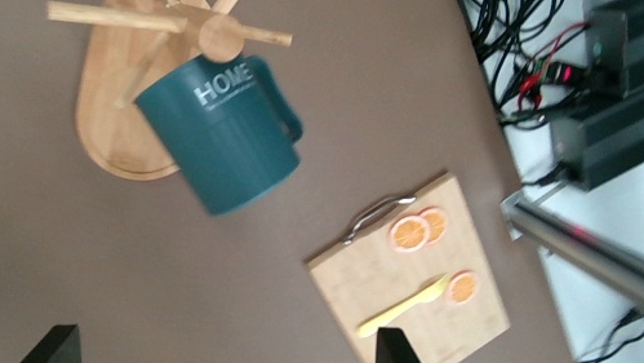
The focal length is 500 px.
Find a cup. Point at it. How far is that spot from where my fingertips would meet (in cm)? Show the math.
Where the fingertips would meet: pixel (228, 356), depth ≈ 16.4 cm
Cup: pixel (222, 116), depth ≈ 31.4 cm
Ahead = object depth - fingertip depth = 31.4 - 16.4 = 15.0 cm
Right of the fingertips ≈ -1.3 cm
Down from the fingertips ≈ -9.4 cm
Total distance = sqrt(ahead^2 + right^2 + down^2) = sqrt(15.0^2 + (-1.3)^2 + (-9.4)^2) = 17.7 cm
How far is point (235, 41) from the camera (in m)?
0.259
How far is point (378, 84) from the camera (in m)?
0.620
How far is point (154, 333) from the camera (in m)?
0.650
